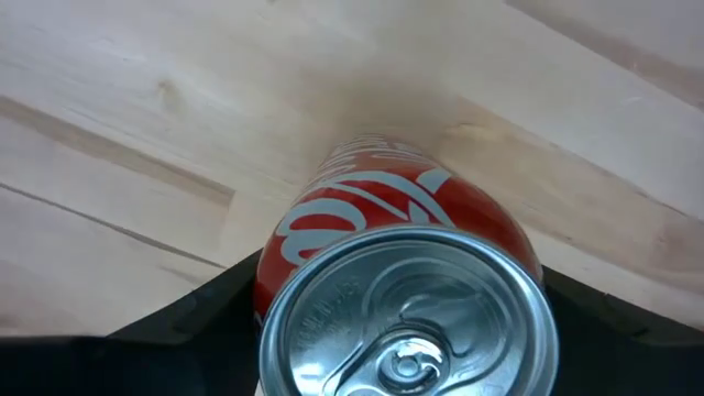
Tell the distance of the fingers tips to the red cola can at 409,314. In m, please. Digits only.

0.041

